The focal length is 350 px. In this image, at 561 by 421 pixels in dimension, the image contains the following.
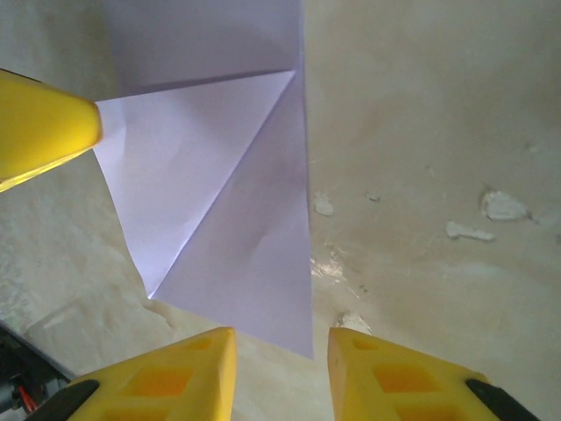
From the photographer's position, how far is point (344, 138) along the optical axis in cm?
9.8

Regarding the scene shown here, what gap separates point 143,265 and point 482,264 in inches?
5.83

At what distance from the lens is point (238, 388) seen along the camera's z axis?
152mm

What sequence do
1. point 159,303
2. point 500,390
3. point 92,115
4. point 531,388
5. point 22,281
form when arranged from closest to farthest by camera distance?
point 500,390 < point 531,388 < point 92,115 < point 159,303 < point 22,281

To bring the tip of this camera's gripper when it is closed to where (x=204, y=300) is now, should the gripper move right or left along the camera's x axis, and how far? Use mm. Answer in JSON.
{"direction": "left", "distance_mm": 34}

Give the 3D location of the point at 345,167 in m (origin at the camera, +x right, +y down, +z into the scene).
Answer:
(0.019, -0.013, 0.100)

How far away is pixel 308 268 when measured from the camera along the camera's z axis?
0.379 feet

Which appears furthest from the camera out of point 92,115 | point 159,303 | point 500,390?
point 159,303

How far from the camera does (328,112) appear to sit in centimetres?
10.0

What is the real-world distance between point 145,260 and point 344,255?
11.2 cm

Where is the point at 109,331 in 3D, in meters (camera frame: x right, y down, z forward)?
(-0.110, 0.076, 0.220)

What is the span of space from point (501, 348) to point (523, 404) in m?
0.015

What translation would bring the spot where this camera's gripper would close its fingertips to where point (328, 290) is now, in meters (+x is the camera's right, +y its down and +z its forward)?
(0.015, -0.010, 0.019)

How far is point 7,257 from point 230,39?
13.03 inches

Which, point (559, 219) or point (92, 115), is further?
point (92, 115)

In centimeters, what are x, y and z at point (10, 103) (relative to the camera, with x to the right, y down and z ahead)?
(-8.1, -3.3, 10.2)

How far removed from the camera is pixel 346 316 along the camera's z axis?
11.0 centimetres

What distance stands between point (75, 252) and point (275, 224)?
0.561 feet

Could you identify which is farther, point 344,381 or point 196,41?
point 196,41

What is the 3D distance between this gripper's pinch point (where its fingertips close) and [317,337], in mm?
30

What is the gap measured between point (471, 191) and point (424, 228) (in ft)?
0.048

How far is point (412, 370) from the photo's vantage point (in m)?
0.070

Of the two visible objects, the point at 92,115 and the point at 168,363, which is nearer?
the point at 168,363

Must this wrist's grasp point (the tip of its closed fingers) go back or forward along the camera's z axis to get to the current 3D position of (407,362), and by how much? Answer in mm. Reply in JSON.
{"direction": "back", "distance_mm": 23}

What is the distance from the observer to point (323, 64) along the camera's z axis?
0.098 metres

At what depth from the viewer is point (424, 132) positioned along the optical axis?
0.086 meters

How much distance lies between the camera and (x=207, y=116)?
12.8 cm
